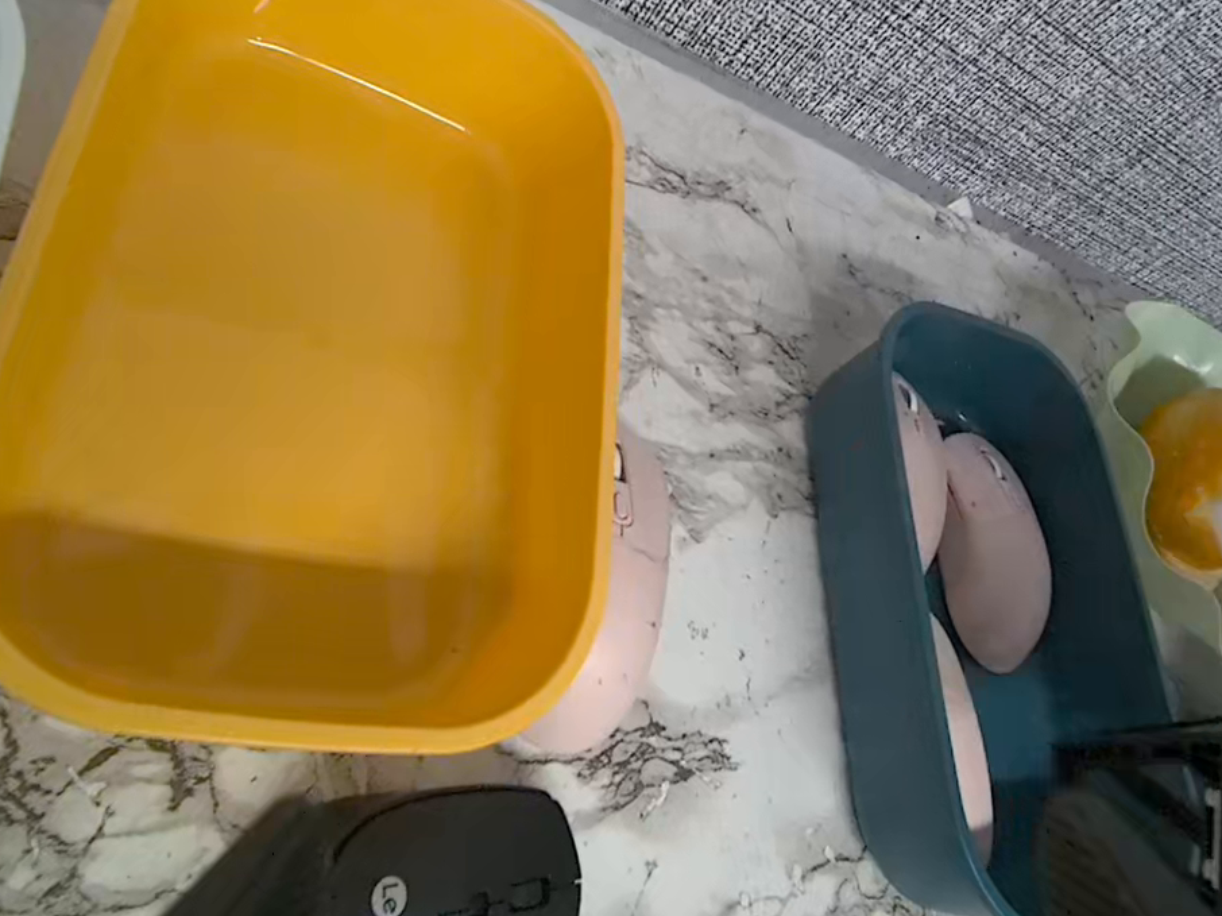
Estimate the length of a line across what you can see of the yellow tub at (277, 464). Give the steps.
True span ≈ 16.2 cm
Edges: (21, 240), (608, 472)
Apparent span = √((608 − 21)² + (472 − 240)²) = 631 px
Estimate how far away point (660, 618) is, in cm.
34.5
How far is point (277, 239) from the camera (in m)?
0.308
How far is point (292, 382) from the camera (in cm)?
29.4
